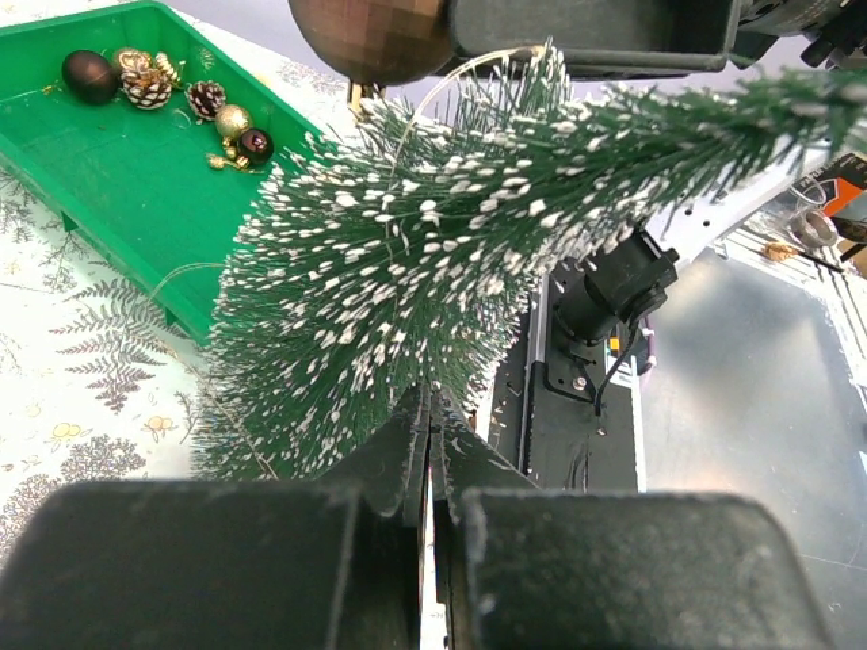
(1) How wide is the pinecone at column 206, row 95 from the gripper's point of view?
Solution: 3.8 centimetres
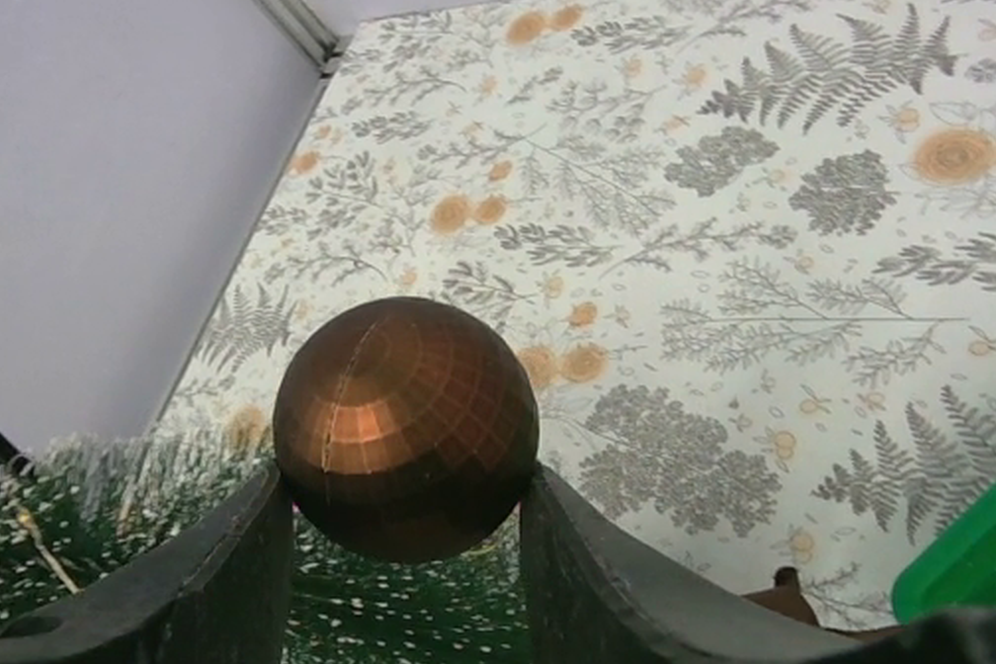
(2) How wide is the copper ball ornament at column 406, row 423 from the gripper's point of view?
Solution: 4.5 centimetres
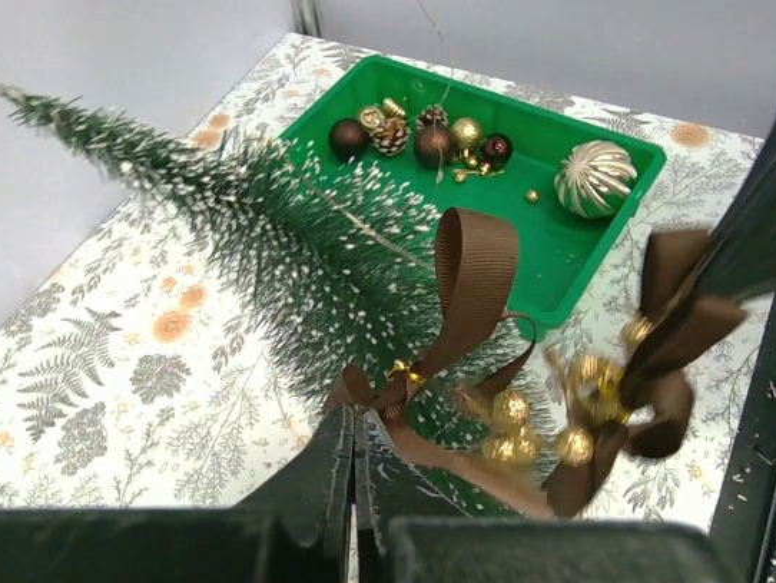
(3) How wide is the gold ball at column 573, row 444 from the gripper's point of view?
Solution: 1.4 centimetres
